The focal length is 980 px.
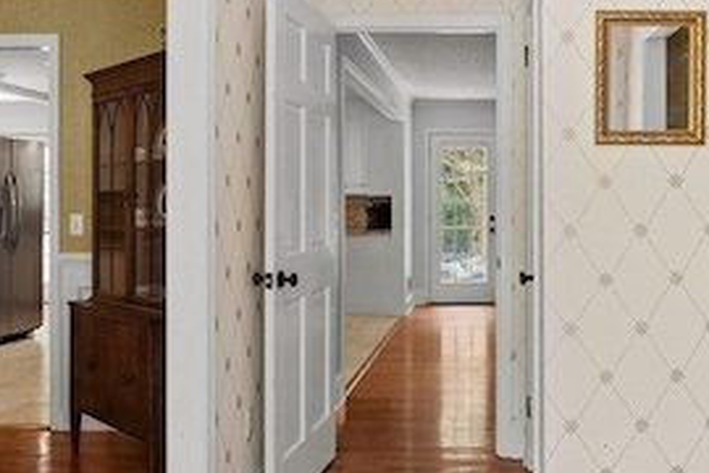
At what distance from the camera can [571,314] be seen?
3093mm

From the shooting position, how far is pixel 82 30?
17.6 ft

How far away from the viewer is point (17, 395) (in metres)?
6.32

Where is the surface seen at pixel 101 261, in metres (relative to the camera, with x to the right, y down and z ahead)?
(-1.15, 0.11, 4.83)

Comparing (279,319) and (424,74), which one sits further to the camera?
(424,74)

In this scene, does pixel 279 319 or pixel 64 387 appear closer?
pixel 279 319

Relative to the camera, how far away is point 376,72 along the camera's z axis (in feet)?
27.3

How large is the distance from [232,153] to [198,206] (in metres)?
0.39

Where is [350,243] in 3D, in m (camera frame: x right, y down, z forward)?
(-0.01, 0.06, 10.50)

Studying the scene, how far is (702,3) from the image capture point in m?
2.99

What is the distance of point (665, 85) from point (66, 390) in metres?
3.58

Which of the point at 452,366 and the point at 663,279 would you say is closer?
the point at 663,279

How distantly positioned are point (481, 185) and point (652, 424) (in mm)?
8381

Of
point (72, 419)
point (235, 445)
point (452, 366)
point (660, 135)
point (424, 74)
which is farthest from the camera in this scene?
point (424, 74)

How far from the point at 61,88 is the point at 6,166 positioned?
3.49 metres

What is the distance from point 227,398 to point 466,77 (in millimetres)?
6124

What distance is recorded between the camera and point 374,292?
411 inches

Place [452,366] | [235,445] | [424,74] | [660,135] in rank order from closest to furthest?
[660,135] → [235,445] → [452,366] → [424,74]

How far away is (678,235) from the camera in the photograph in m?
3.03

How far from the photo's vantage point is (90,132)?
5.38 m

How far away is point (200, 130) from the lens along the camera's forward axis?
321 cm

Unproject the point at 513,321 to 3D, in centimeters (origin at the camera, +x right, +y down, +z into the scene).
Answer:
(74, 40, 449)

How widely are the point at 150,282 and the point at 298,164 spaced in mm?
883
